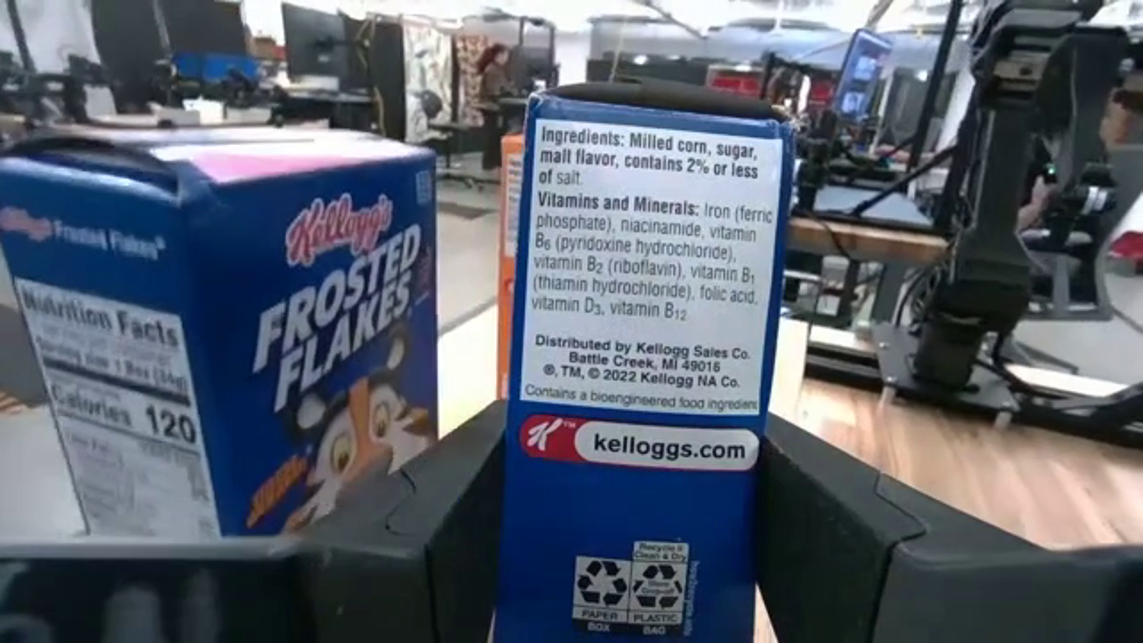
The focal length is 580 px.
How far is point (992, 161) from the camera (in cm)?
55.0
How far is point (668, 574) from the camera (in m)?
0.088
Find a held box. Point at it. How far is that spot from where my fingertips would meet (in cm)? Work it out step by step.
Where the fingertips would meet: at (628, 427), depth ≈ 11.0 cm
Held box: at (638, 358), depth ≈ 8.6 cm
Forward = object depth - fingertip depth = 8.6 - 11.0 = -2.4 cm
Right of the fingertips ≈ -0.1 cm
Down from the fingertips ≈ -1.4 cm
Distance = √(forward² + right² + down²) = √((-2.4)² + (-0.1)² + (-1.4)²) = 2.8 cm
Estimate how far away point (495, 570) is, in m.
0.087
